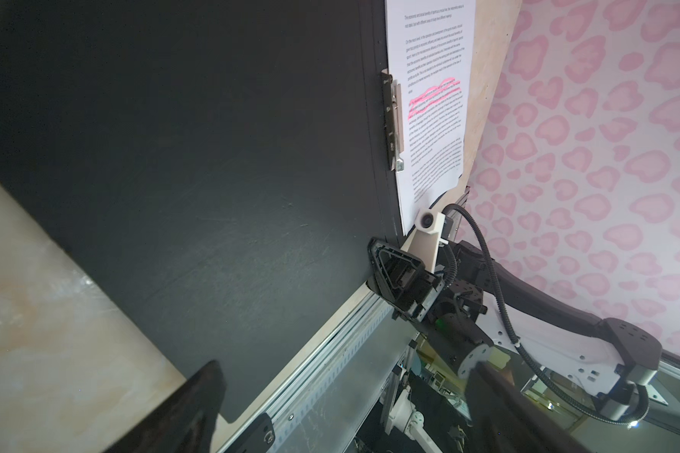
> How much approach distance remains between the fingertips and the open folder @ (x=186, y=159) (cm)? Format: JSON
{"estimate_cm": 9.3}
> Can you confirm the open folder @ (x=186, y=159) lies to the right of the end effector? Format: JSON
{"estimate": false}
